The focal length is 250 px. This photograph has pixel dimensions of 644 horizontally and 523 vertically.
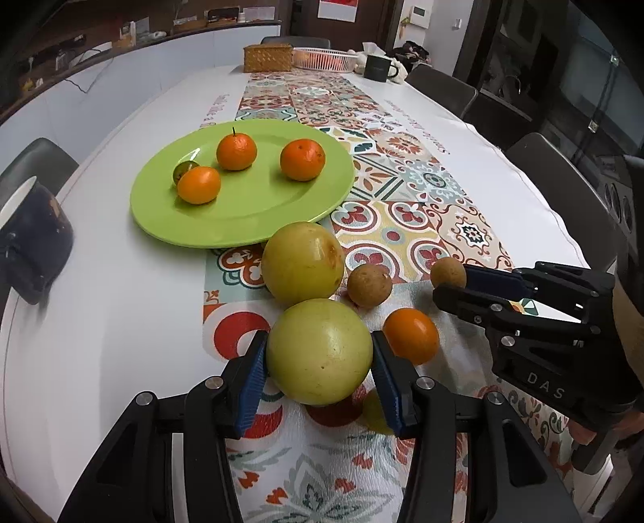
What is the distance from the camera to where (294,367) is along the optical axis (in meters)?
0.091

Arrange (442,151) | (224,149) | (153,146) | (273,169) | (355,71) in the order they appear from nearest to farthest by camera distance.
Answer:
(224,149) < (273,169) < (153,146) < (442,151) < (355,71)

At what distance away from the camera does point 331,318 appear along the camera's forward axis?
10.1cm

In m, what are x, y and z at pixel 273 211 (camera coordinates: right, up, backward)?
(-0.036, 0.048, -0.186)

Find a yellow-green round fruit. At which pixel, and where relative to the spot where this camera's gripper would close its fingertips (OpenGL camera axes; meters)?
[320,352], offset (0.001, 0.004, 0.039)

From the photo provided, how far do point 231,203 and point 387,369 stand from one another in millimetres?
178

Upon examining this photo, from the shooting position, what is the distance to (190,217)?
0.176 meters

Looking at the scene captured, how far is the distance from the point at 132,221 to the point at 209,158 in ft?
0.360

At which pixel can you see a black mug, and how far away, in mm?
(378, 68), 611 mm

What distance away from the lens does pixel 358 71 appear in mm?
698

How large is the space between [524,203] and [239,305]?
0.448 meters

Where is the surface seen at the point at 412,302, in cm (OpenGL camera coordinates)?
(6.7, -2.1, -16.8)

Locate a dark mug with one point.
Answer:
(32, 246)

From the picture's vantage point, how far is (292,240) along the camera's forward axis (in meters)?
0.128

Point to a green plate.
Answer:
(258,217)

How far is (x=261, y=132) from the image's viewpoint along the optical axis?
0.264m

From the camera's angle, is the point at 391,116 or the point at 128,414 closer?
the point at 128,414

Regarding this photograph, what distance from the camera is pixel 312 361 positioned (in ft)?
0.296

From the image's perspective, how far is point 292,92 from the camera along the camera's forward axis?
433 mm

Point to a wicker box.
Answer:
[268,57]

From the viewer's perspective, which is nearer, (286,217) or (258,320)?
(258,320)

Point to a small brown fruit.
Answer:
(448,272)

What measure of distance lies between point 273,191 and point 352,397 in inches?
6.98
